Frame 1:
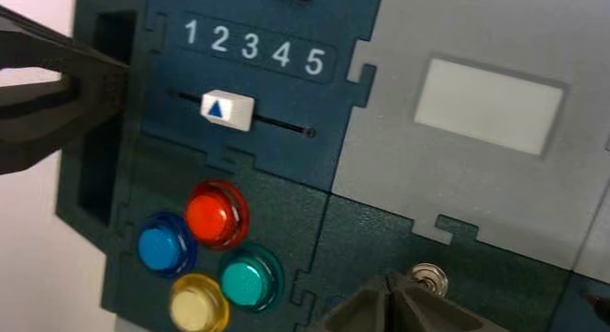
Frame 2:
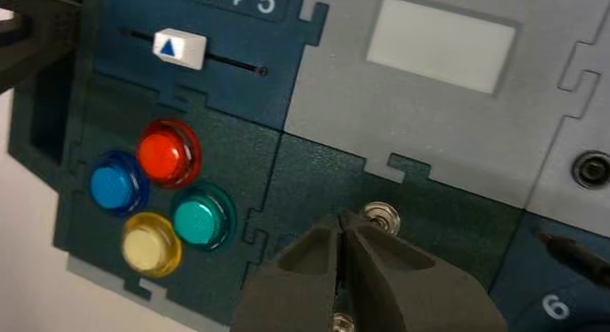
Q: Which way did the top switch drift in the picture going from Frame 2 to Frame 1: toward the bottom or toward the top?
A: Toward the bottom.
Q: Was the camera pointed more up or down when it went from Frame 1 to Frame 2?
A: Down.
